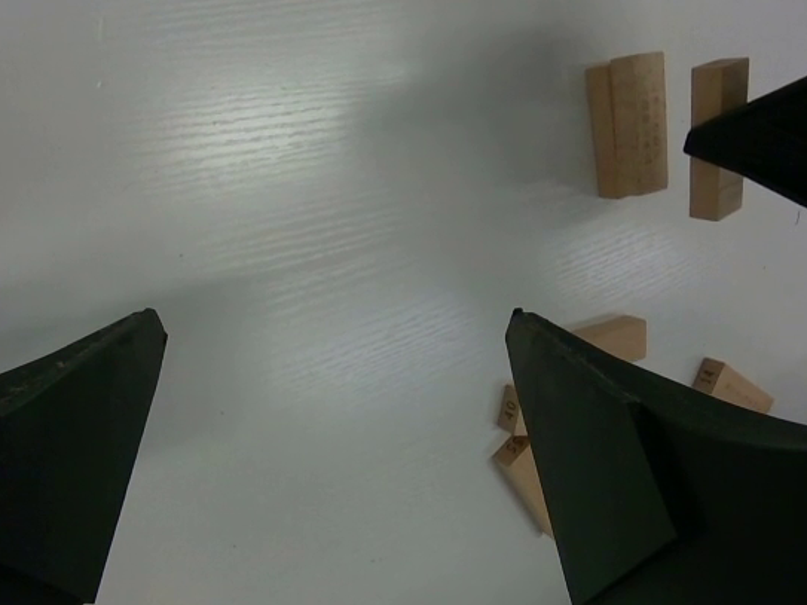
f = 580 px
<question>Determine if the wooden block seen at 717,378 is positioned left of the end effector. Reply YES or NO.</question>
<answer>NO</answer>
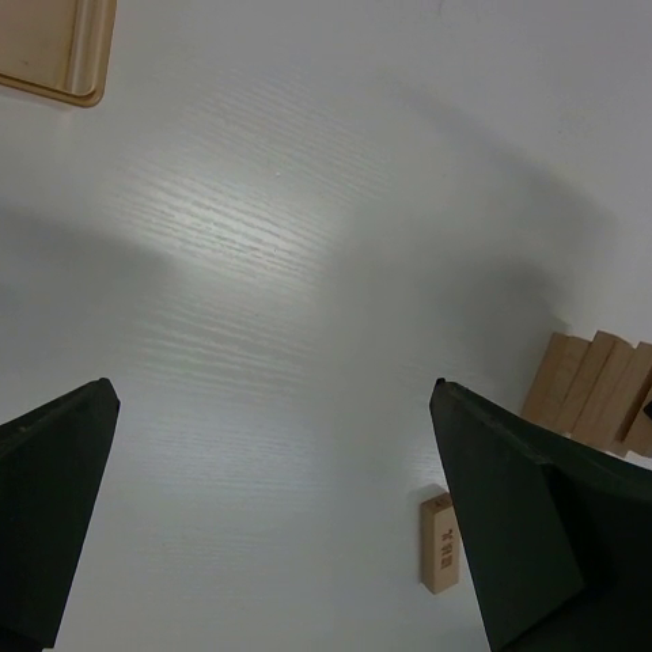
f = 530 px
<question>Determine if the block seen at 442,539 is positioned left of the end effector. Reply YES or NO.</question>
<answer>NO</answer>
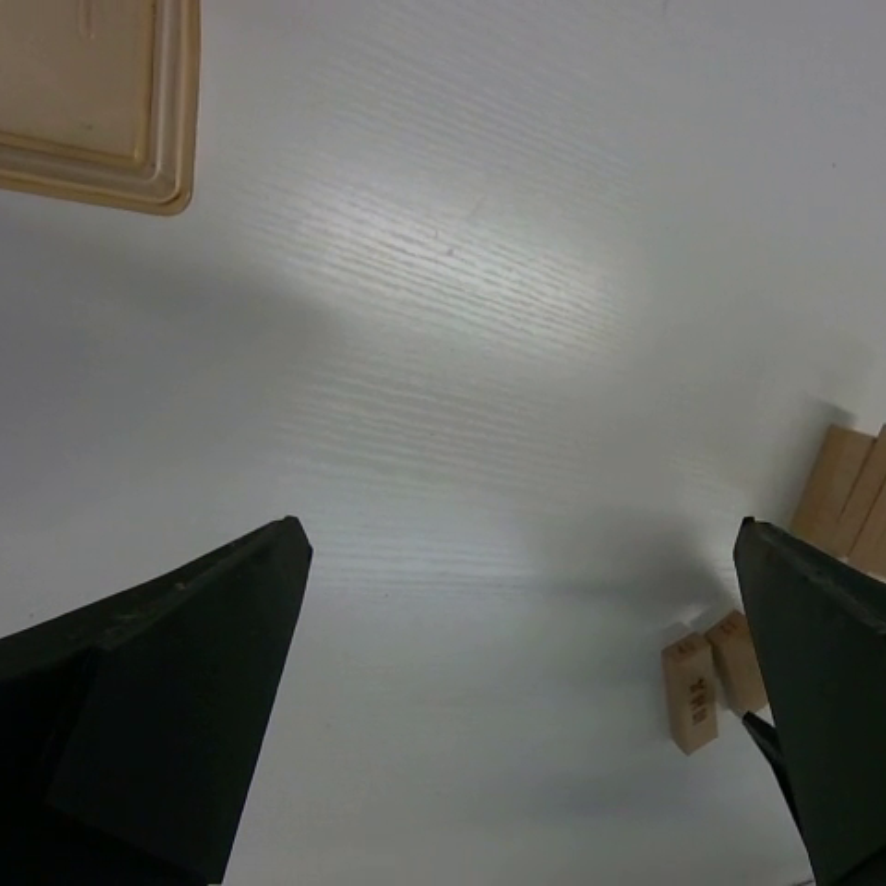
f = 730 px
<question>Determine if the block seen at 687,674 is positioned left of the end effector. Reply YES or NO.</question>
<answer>NO</answer>
